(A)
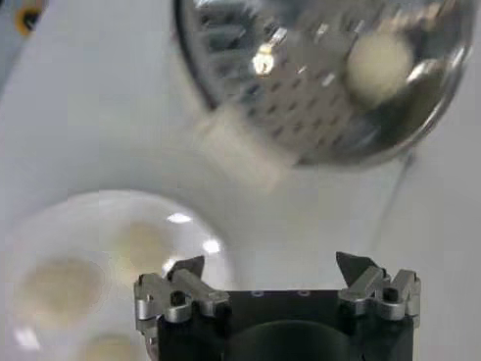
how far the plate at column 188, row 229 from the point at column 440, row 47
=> 0.373 m
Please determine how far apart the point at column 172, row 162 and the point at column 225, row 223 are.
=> 0.117 m
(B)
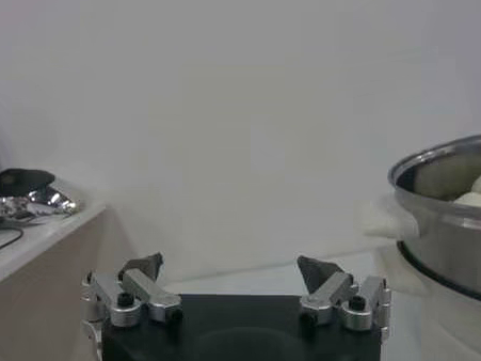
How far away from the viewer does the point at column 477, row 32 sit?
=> 0.602 m
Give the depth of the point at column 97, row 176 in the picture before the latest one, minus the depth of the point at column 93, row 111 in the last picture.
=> -0.261 m
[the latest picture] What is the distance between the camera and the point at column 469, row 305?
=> 0.276 m
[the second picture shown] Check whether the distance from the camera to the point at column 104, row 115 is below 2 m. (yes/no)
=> Yes
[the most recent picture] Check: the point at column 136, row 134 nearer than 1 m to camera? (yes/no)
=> Yes
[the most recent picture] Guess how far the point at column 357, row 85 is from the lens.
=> 0.643 m
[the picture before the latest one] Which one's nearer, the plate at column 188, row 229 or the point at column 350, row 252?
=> The plate at column 188, row 229
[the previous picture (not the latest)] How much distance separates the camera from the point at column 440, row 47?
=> 0.330 m
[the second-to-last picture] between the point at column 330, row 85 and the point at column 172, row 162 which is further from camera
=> The point at column 172, row 162
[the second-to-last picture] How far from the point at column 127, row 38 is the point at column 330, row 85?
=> 0.270 m
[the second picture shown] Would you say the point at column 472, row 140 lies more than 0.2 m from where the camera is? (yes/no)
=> Yes
